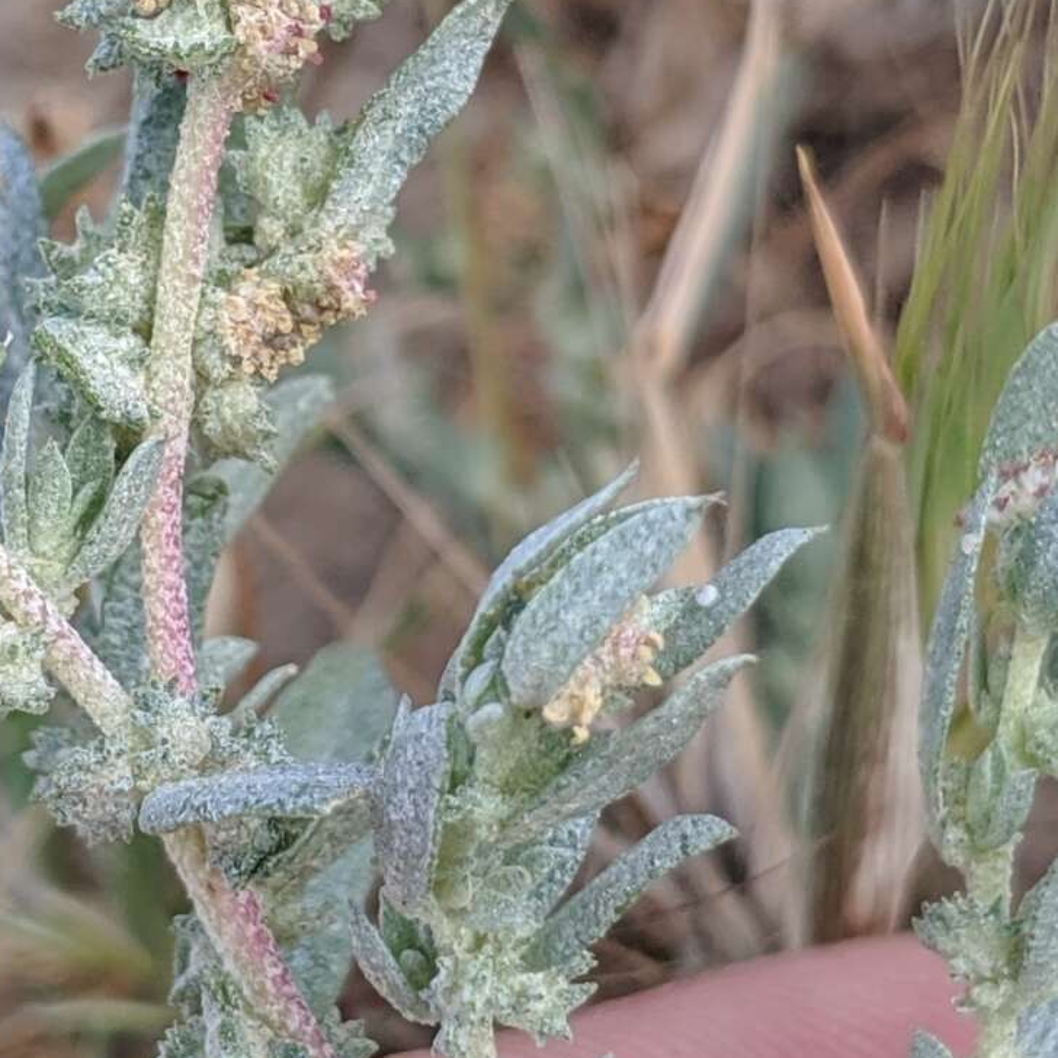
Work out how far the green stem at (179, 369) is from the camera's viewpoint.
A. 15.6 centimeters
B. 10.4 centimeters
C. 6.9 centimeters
B
